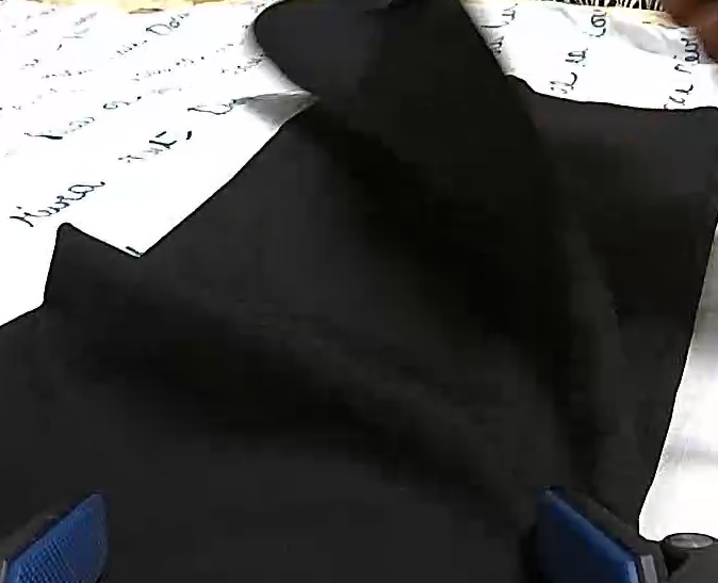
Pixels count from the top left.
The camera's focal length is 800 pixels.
Let me check the distance from the surface at [108, 45] to the surface at [48, 65].
Options: 26 mm | 56 mm
56 mm
If you measured from the camera, how much farther would the surface at [48, 65] be than the surface at [195, 178]?
Options: 99 mm | 477 mm | 1046 mm | 218 mm
218 mm
How far is it from the surface at [311, 518] over to the surface at [506, 479]?
Options: 12 mm | 22 mm | 40 mm
40 mm
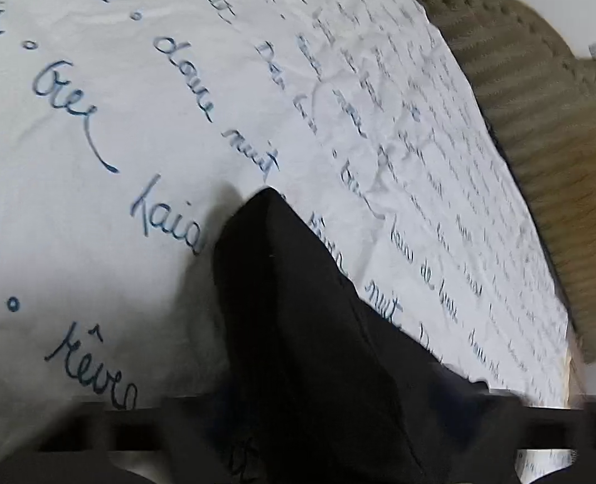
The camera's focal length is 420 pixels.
Let me check the distance from the surface at [167, 123] to the surface at [501, 85].
Options: 1601 mm | 1084 mm
1084 mm
If you measured from the camera, how much farther would the surface at [167, 123] be than the surface at [54, 237]?
Options: 33 mm | 50 mm
50 mm
How far is it from the surface at [261, 36] over to the surface at [477, 95]?
Options: 474 mm | 978 mm
978 mm
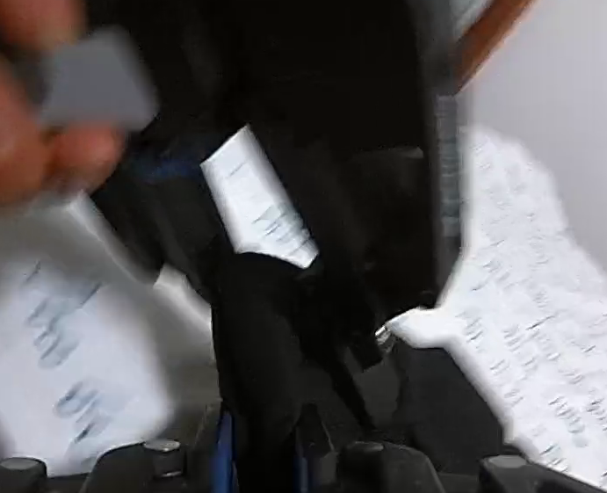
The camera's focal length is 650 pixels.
Let me check the distance from the surface at [500, 286] to the surface at [148, 421].
Options: 84 mm | 384 mm | 231 mm | 139 mm
384 mm
If you measured from the camera, how much farther would the surface at [606, 219] be than the surface at [107, 358]?
Options: 1976 mm | 459 mm | 952 mm
952 mm
How far is it from the surface at [540, 228] over to the surface at [571, 111]?
Options: 581 mm | 1261 mm
581 mm
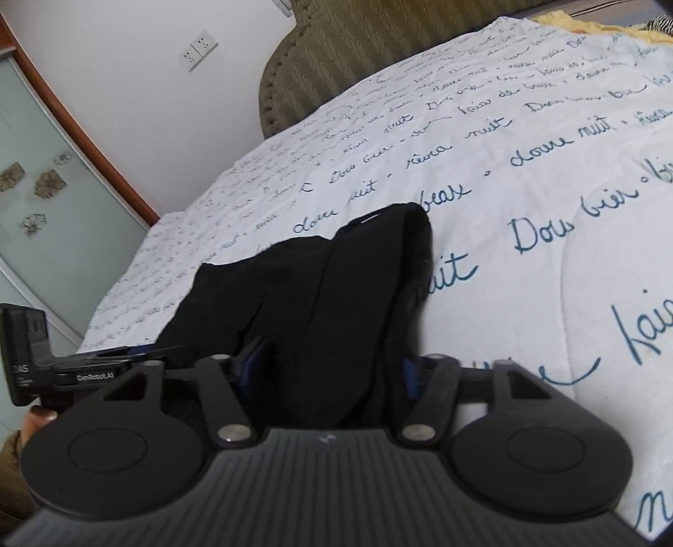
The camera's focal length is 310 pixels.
Let me check the distance from the surface at [121, 98] to the surface at [308, 83].
Options: 1468 mm | 554 mm | 902 mm | 2390 mm
902 mm
How far is it from the surface at [372, 242] over to the surface at [495, 218]?
Options: 76 mm | 44 mm
76 mm
